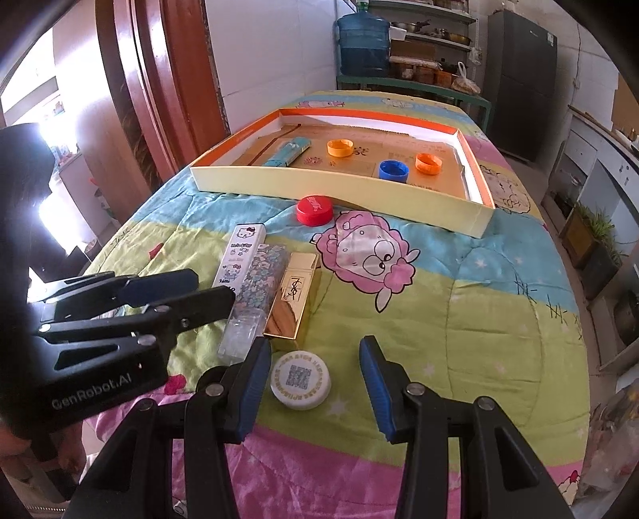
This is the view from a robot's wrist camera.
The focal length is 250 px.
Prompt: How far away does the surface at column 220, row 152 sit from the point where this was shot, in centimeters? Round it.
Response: Approximately 26 cm.

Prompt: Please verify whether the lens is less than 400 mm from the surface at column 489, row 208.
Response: yes

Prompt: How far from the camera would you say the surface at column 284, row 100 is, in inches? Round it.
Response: Around 21 in.

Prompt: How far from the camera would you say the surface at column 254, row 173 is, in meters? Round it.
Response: About 0.21 m.

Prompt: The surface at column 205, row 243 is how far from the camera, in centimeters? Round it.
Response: 19 cm.

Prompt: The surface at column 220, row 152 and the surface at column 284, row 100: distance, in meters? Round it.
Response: Around 0.44 m, point to point.

